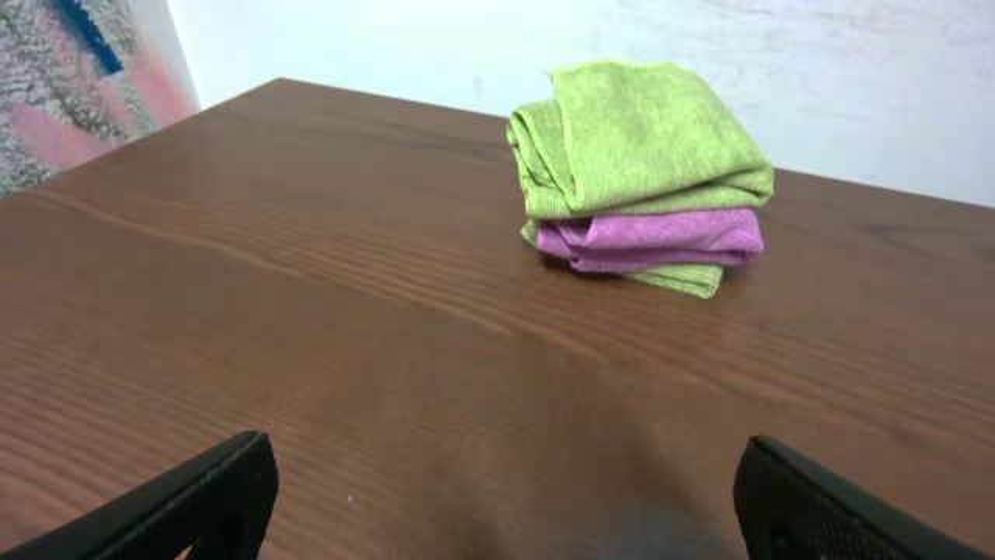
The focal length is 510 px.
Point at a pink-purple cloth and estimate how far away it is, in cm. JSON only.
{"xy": [610, 243], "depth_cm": 32.3}
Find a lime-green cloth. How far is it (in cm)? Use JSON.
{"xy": [692, 279], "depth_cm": 36.1}
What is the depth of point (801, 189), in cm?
51.8
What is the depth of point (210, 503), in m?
0.075
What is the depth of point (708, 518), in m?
0.242
